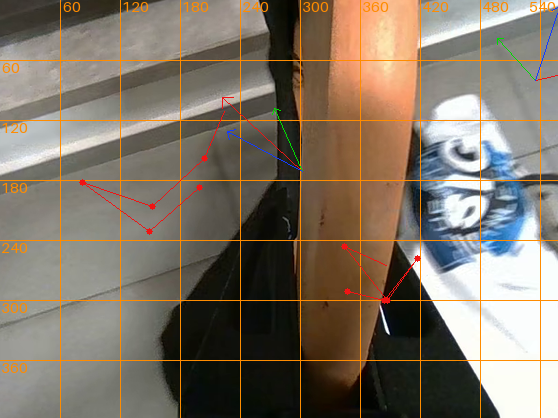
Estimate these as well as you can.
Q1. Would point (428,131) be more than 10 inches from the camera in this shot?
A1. Yes

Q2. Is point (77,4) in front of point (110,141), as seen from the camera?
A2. Yes

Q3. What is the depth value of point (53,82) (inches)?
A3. About 24.8 inches

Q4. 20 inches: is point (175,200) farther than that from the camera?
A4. Yes

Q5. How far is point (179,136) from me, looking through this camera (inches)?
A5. About 34.5 inches

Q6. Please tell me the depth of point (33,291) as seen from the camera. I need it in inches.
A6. About 32.6 inches

